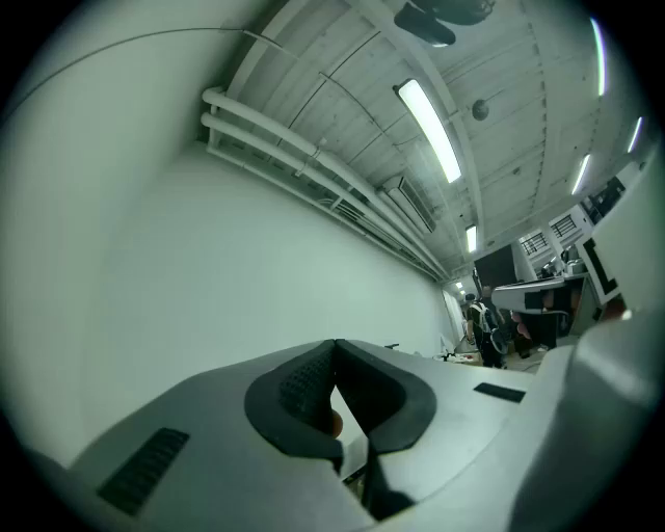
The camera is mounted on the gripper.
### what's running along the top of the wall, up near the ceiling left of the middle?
those are white pipes running along the wall.

### What's the range from the camera to the surface at (311, 128) in meters? Leave out the unit.
1.23

### depth of the surface at (338, 324)
(in meters) Leave out the unit.
1.27

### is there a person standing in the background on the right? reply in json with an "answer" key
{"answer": "yes"}

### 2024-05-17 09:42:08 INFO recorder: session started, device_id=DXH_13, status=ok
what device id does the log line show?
DXH_13

### the surface at (431, 242) further from lens than the ceiling light strip located at (428, 131)
Yes.

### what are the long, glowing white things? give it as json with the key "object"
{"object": "ceiling lights"}

